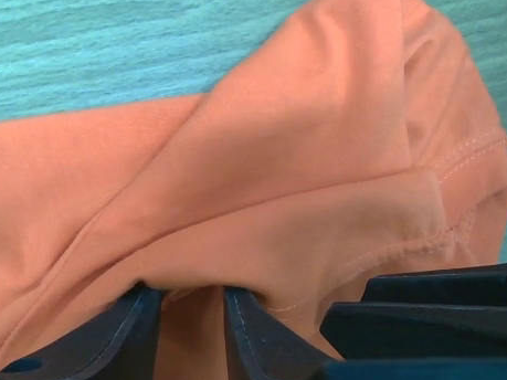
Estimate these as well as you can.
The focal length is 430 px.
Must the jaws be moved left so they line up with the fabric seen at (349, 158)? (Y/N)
N.

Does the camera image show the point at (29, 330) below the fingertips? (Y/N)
Y.

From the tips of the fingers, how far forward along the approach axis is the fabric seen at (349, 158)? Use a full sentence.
In the gripper's forward direction, the gap from the tips to the fabric seen at (349, 158) measures 4.5cm.

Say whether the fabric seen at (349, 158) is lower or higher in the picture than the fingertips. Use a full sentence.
The fabric seen at (349, 158) is higher in the picture.

